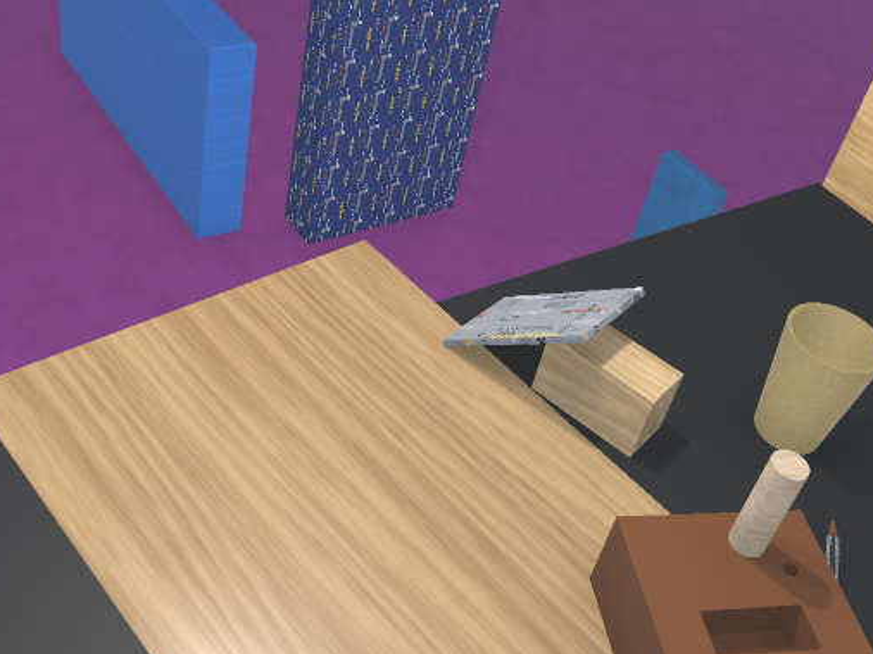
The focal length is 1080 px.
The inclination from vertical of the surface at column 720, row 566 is 90 deg.
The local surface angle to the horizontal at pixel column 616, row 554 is 90 deg.
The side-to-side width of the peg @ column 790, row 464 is 2.1 centimeters.
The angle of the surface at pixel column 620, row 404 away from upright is 0 deg.
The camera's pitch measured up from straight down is 49 deg.
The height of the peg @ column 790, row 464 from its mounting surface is 6.5 centimeters.
